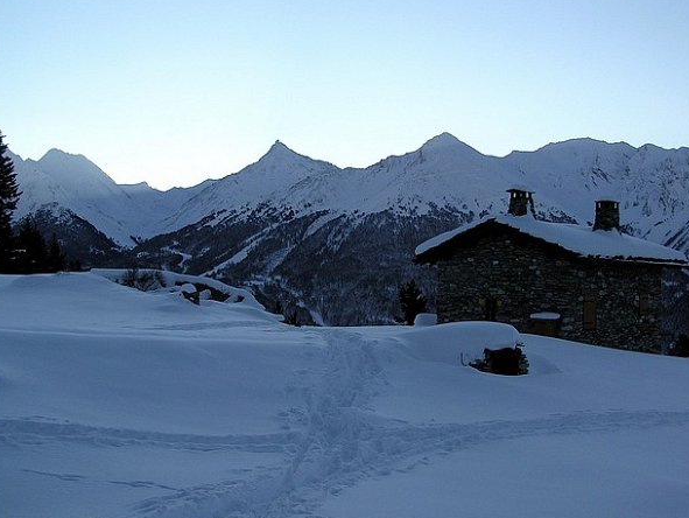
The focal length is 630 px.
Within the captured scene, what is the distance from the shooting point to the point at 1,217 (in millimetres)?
37802

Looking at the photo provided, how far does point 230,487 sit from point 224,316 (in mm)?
14805

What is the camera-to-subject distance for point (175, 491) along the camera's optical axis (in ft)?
18.2

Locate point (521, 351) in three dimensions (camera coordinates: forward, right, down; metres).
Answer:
(13.39, 3.77, 1.97)

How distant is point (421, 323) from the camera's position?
76.7 ft

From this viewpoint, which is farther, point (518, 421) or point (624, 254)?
point (624, 254)

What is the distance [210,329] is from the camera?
51.2ft

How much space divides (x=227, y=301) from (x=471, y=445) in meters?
23.6

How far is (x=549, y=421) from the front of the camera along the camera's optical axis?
32.7ft

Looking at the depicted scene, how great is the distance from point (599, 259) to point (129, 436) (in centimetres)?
1685

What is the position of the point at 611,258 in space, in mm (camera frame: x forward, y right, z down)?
(20071, 8514, -18)

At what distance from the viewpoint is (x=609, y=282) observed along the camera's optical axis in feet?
68.2

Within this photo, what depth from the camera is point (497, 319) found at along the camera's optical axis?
2077cm

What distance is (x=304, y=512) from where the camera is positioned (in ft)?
18.4

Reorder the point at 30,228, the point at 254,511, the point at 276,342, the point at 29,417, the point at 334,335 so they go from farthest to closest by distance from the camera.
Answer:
the point at 30,228 → the point at 334,335 → the point at 276,342 → the point at 29,417 → the point at 254,511

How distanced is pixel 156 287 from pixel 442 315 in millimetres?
15047

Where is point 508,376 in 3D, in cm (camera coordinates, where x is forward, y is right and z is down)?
(1269, 331, 236)

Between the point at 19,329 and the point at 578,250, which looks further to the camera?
the point at 578,250

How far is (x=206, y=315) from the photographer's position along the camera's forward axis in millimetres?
19747

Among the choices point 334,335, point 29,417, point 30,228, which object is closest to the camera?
point 29,417

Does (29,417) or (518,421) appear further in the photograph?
(518,421)

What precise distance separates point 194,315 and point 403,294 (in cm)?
1482

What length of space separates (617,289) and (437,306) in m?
5.98
